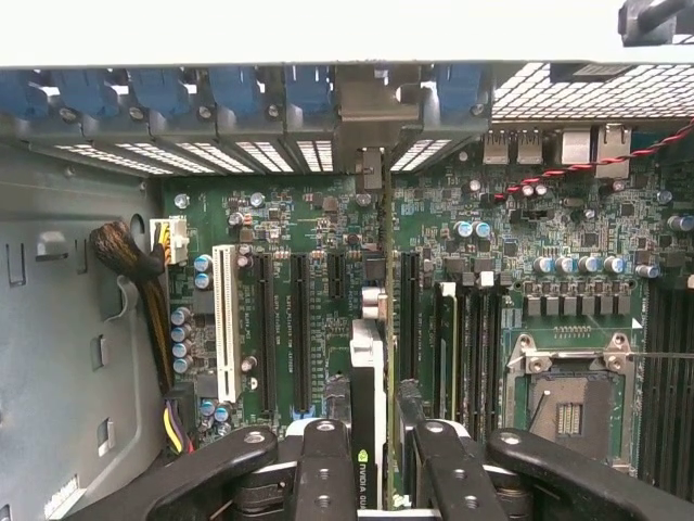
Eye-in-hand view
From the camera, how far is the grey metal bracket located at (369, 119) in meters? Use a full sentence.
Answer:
The grey metal bracket located at (369, 119) appears at a camera distance of 0.127 m.
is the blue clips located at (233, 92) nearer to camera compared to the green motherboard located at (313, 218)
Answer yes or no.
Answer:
Yes
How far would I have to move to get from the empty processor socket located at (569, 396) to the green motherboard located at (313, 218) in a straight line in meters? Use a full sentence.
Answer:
As the crow flies, the empty processor socket located at (569, 396) to the green motherboard located at (313, 218) is 0.182 m.
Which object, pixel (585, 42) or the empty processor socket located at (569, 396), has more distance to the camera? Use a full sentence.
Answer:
Looking at pixel (585, 42) and the empty processor socket located at (569, 396), the one further back is the empty processor socket located at (569, 396).
